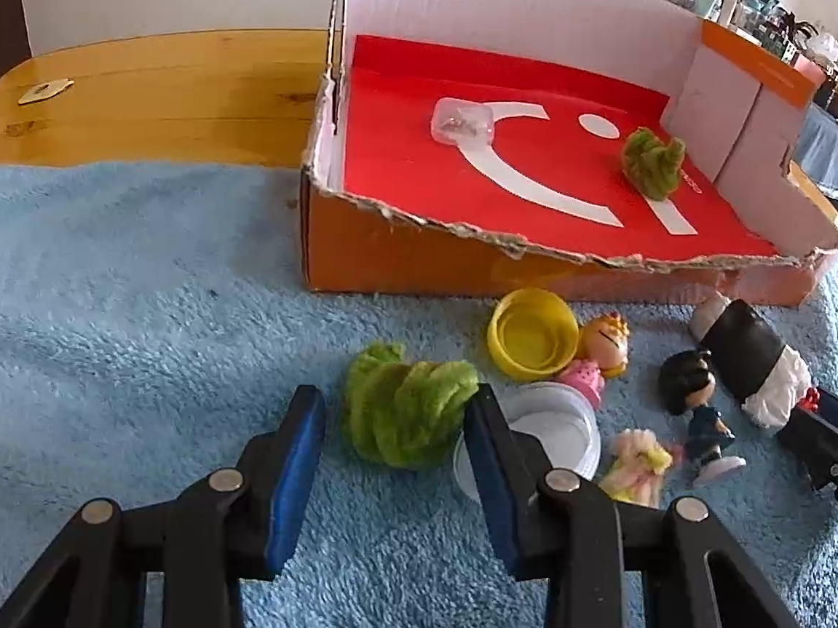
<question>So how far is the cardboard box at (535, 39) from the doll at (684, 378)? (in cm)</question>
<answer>Best guess: 25.3 cm.</answer>
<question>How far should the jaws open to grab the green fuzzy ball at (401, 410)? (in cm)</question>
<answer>roughly 3.1 cm</answer>
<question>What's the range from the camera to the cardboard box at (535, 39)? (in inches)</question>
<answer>I'd say 10.8 in.</answer>
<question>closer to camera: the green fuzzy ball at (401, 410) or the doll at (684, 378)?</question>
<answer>The green fuzzy ball.</answer>
